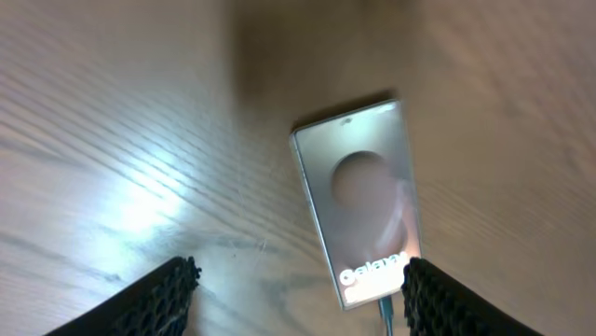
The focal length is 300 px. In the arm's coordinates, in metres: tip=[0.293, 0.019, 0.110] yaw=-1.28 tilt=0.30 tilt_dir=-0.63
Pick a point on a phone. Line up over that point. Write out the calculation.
Phone: pixel (350, 147)
Spot straight below the gripper: (256, 170)
Gap right in the image ≈ 0.063 m
Gap up in the image ≈ 0.016 m
Image right, in the arm's axes = (cos(yaw), sin(yaw)) = (cos(-1.28), sin(-1.28)) = (0.287, -0.958)
Image up, in the arm's axes = (-sin(yaw), cos(yaw)) = (0.958, 0.287)
Move = gap right * image right + gap up * image up = 0.063 * (0.287, -0.958) + 0.016 * (0.958, 0.287) = (0.033, -0.056) m
Goal = tip + move = (0.293, 0.019) + (0.033, -0.056) = (0.326, -0.037) m
Distance to move = sqrt(0.033^2 + (-0.056)^2) = 0.065 m
Lined up before moving (within 0.02 m)? 0.065 >= 0.02, so no
